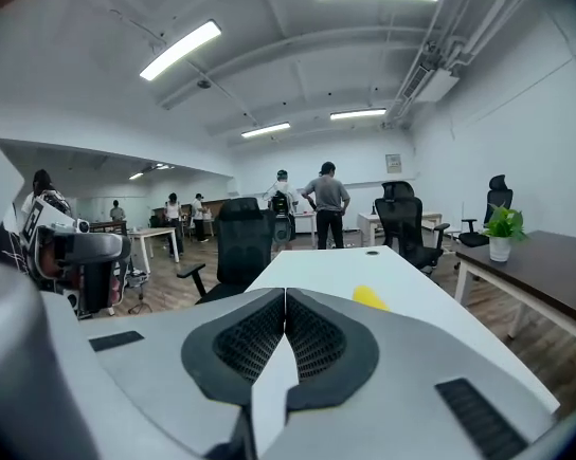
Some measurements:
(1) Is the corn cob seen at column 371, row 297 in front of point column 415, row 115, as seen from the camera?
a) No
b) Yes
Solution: b
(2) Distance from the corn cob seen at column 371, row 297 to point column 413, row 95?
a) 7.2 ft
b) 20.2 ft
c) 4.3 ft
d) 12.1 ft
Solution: d
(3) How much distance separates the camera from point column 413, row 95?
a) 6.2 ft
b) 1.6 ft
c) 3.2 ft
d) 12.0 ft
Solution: a
